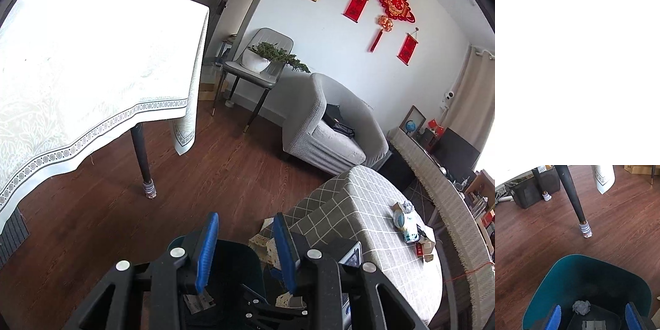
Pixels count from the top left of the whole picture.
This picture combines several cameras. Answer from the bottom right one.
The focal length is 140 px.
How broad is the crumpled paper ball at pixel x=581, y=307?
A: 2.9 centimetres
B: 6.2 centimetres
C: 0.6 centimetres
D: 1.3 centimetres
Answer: B
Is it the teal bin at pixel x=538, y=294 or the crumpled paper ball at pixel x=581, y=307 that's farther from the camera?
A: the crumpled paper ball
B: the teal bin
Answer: A
